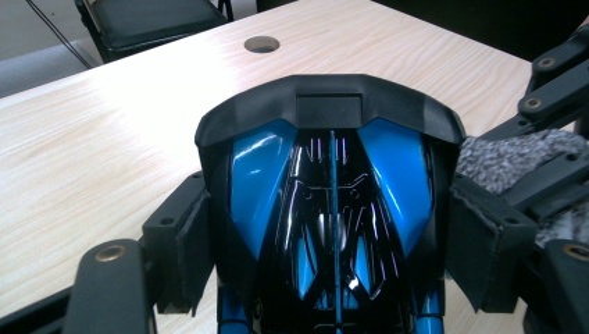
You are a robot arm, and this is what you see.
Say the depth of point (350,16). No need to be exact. roughly 19in
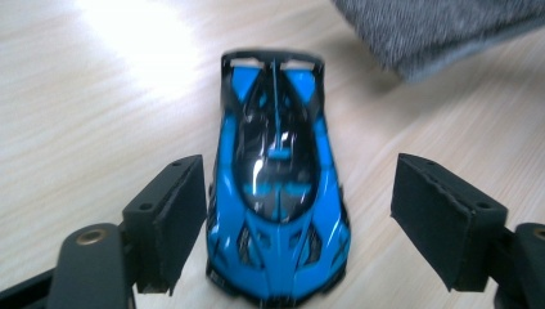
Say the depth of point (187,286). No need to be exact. roughly 5in
